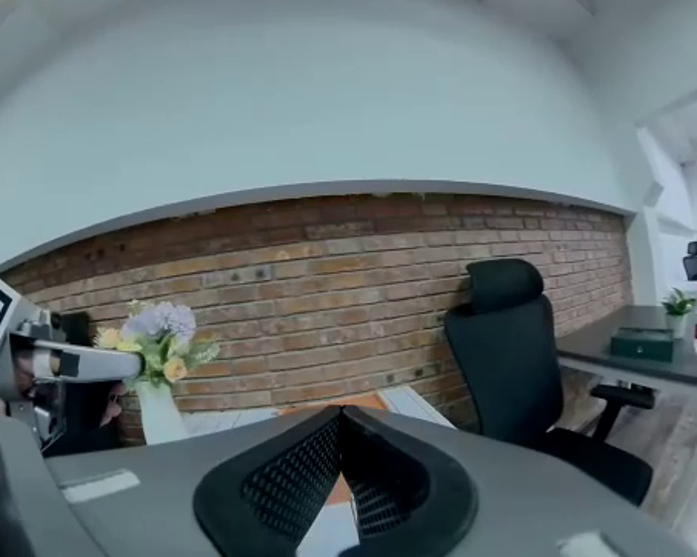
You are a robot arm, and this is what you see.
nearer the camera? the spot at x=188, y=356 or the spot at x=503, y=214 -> spot at x=188, y=356
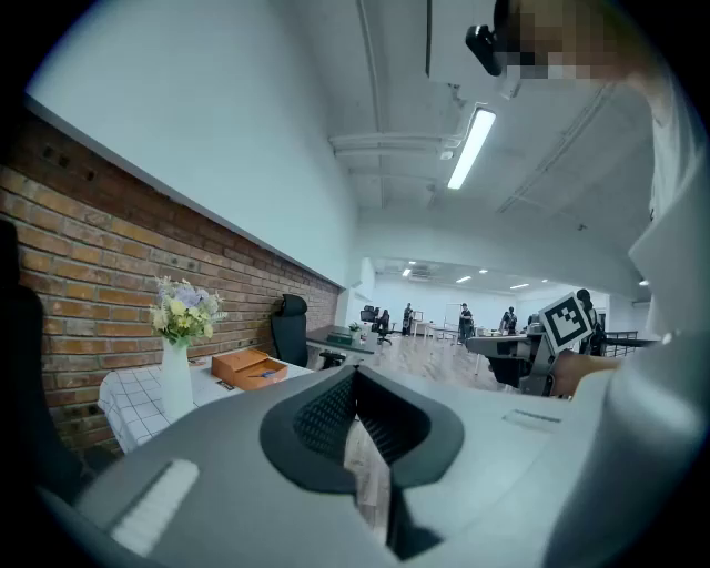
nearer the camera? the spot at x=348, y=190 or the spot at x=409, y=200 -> spot at x=348, y=190
